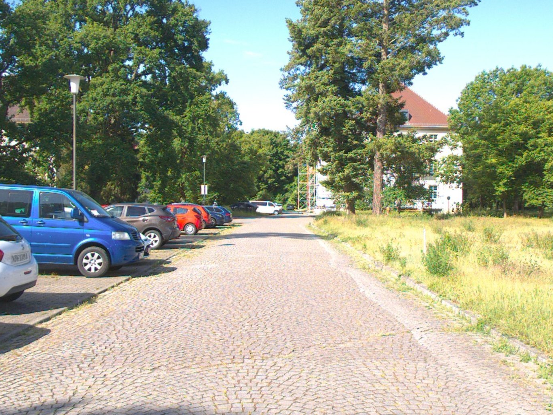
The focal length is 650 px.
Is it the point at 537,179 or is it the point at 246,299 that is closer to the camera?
the point at 246,299

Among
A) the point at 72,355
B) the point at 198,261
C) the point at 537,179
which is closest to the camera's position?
the point at 72,355

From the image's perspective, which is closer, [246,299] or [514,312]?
[514,312]

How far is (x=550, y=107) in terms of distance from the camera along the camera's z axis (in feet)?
192

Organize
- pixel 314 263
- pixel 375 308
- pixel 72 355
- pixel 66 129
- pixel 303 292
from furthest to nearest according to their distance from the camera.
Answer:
pixel 66 129
pixel 314 263
pixel 303 292
pixel 375 308
pixel 72 355

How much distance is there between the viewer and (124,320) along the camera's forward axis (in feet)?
29.8

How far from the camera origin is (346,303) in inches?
403

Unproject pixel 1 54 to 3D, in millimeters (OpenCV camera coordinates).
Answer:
(-21298, -11346, 51862)

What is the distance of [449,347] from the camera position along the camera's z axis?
717 cm

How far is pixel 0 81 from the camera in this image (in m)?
52.1

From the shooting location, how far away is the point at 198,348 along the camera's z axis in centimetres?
698

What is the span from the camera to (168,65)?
6593 centimetres

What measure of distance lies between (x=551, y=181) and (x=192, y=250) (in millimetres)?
39255

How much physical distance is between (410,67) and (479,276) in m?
44.1

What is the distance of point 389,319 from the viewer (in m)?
8.80

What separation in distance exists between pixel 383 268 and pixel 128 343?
10228mm

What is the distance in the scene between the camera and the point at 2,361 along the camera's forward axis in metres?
6.94

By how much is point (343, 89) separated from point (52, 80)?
78.4 ft

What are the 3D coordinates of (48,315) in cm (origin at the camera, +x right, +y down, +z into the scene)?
(-337, 152, 985)

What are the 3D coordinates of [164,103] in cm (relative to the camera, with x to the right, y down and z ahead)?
(-1255, -1114, 7371)

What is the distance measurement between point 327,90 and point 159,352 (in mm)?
50014

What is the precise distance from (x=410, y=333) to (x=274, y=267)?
8.56 m

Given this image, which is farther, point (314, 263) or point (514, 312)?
point (314, 263)
